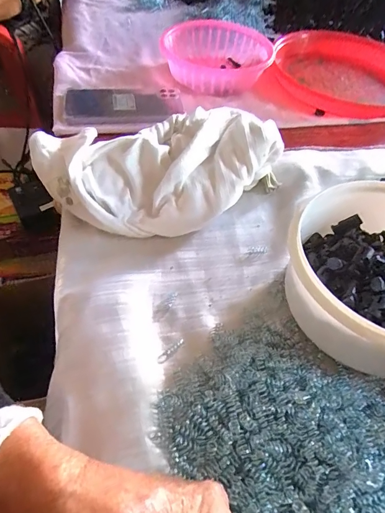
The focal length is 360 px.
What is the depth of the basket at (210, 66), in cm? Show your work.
Edge pixels: (161, 53), (274, 53)
Physical span: about 18.0 cm
Span in the image = 274 - 161 = 113 px
Depth = focal length * physical span / span in the image = 360 * 18.0 / 113 = 57.3 cm
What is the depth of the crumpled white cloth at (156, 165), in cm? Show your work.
Edge pixels: (41, 181), (284, 146)
Physical span: about 26.6 cm
Span in the image = sqrt((284 - 41)^2 + (181 - 146)^2) = 246 px
Depth = focal length * physical span / span in the image = 360 * 26.6 / 246 = 38.9 cm
